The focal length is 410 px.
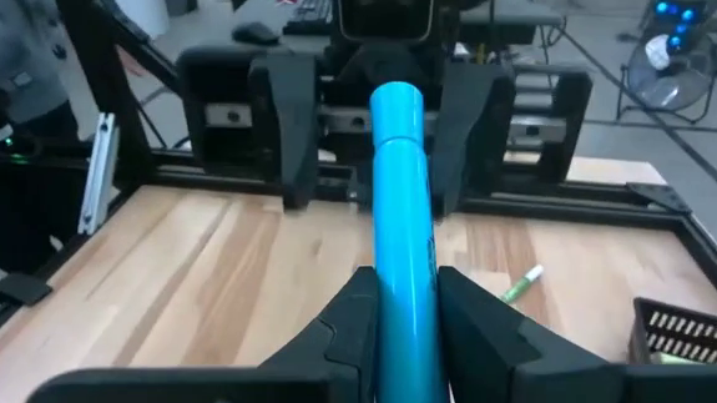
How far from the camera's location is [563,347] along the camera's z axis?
6.2 cm

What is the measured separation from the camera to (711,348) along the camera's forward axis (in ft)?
1.122

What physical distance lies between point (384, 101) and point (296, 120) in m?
0.042

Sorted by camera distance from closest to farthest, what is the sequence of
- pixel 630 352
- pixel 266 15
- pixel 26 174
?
1. pixel 630 352
2. pixel 26 174
3. pixel 266 15

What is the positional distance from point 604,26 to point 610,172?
4853 mm

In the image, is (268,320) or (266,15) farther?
(266,15)

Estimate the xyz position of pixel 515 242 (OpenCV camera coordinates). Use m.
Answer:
(0.192, 0.050, 0.488)

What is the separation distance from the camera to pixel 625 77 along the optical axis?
2.882 meters

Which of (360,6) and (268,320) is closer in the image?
(360,6)

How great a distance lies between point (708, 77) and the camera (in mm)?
2636

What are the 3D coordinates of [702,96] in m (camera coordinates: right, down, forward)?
(2.395, -0.729, 2.747)

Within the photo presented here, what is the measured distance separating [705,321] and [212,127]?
0.420 meters

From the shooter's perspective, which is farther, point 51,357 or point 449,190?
point 51,357

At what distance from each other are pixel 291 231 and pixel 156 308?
0.168 m

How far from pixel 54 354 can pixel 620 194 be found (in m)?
0.669

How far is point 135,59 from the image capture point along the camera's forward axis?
18.49 inches

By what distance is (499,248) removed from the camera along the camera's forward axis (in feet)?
1.565

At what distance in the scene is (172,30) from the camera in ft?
12.298

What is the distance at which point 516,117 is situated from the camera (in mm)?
183

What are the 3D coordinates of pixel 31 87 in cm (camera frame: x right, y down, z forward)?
(-65.0, -22.5, 81.7)

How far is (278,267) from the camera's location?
1.478 ft

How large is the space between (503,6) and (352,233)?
2.332 ft

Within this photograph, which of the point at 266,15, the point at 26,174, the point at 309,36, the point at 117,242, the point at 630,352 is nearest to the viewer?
the point at 630,352
